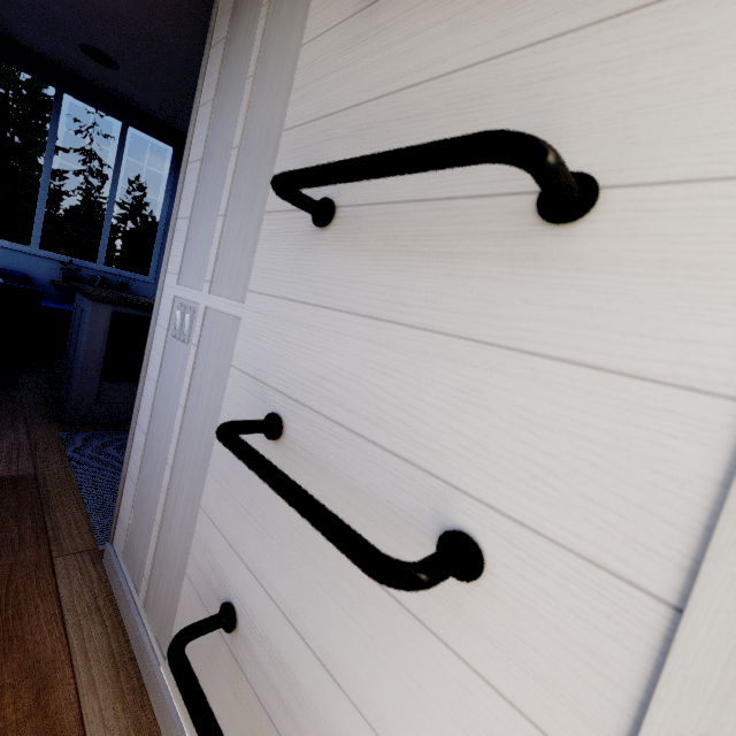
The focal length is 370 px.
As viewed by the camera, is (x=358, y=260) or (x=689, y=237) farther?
(x=358, y=260)

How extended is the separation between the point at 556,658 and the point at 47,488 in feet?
8.61

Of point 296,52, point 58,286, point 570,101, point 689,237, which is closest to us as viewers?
point 689,237

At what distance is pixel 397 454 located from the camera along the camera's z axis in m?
0.63

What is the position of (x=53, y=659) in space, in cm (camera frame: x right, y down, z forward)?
(-104, 96, 121)

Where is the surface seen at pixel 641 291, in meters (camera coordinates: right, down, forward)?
(0.31, -0.09, 0.42)

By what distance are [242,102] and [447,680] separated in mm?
1561

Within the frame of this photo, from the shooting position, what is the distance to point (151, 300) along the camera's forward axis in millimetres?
3662

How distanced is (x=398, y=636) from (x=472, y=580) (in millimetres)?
192

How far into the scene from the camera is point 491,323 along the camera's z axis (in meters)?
0.54

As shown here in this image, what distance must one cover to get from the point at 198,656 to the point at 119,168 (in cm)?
745

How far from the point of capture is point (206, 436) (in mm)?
1143

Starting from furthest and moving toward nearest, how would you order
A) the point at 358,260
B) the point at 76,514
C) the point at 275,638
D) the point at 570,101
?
the point at 76,514, the point at 275,638, the point at 358,260, the point at 570,101

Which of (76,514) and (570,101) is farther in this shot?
(76,514)

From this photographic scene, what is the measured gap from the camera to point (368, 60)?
790mm

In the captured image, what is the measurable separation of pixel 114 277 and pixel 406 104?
7351 millimetres

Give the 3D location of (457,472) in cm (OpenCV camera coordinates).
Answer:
(13, 16, 56)

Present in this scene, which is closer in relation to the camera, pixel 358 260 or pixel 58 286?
pixel 358 260

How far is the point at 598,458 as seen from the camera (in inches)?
17.1

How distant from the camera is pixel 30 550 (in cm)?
162

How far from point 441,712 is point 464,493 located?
1.04 ft

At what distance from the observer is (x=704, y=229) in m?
0.39

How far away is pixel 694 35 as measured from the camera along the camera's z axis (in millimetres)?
414
